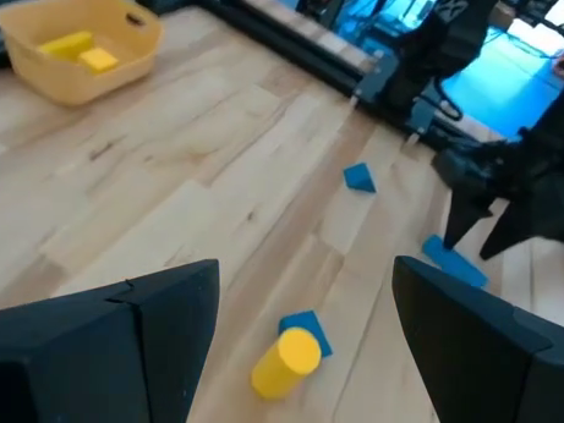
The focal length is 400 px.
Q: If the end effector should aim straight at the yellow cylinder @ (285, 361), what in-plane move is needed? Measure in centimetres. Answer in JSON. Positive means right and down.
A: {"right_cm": 0.0, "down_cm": 12.2}
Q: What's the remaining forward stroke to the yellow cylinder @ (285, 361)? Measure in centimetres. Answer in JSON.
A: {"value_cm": 10.5}
